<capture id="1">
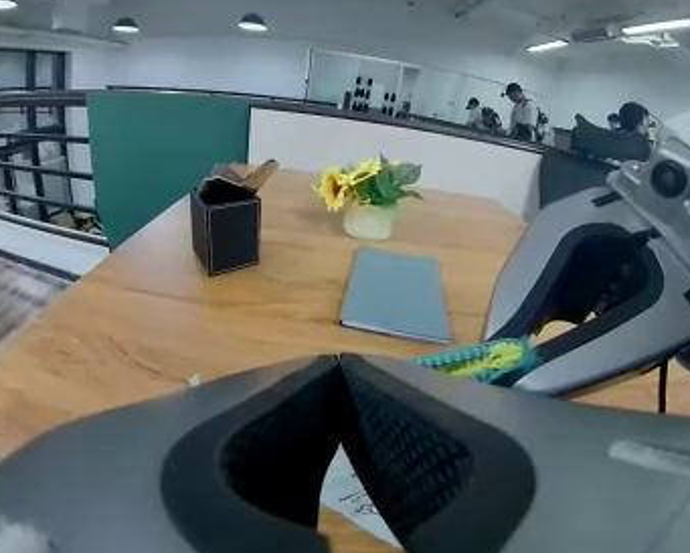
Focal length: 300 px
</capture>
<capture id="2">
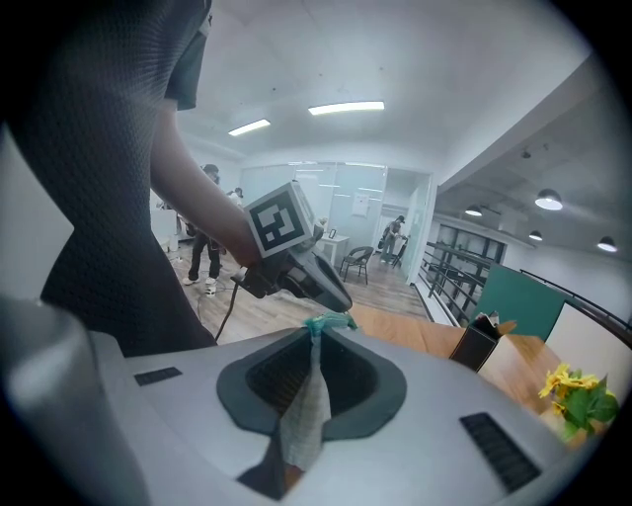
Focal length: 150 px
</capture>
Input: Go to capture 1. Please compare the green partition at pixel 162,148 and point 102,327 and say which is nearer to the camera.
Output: point 102,327
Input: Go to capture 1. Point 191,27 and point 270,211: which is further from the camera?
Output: point 191,27
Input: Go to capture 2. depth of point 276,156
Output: 3441 mm
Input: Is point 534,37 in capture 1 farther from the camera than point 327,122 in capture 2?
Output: yes
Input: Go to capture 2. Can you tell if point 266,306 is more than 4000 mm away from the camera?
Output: no
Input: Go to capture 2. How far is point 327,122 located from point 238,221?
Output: 3773 mm
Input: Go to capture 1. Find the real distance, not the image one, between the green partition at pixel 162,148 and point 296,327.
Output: 1012 mm
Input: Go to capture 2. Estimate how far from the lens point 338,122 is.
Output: 2564 mm
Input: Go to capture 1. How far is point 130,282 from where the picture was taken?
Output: 404 mm
